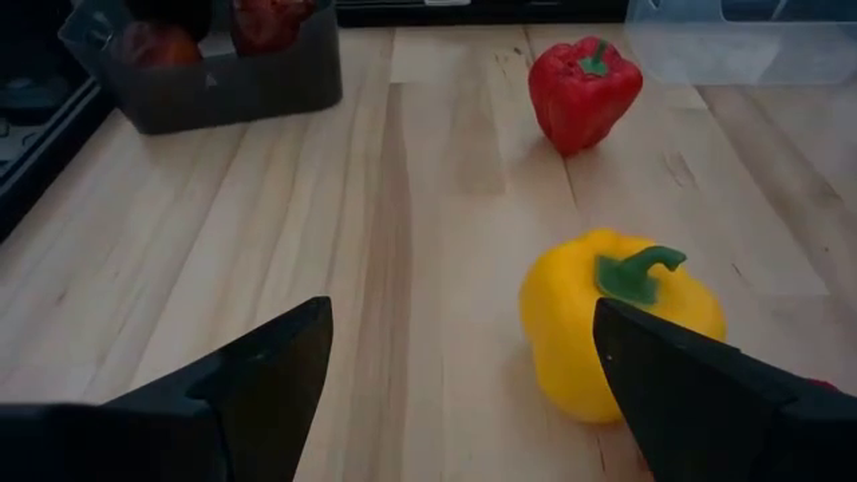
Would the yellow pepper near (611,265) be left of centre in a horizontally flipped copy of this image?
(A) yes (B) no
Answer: (A)
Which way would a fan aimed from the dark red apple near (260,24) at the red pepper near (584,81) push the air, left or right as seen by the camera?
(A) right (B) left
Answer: (A)
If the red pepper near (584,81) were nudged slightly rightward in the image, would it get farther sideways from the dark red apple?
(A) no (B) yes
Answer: (B)
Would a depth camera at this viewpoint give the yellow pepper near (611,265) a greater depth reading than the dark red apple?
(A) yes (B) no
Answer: (B)
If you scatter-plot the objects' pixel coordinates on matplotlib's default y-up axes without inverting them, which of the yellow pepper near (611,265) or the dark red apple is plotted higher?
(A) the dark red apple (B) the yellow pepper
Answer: (B)
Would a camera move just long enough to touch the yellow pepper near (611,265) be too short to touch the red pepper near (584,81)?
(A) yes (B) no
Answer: (A)
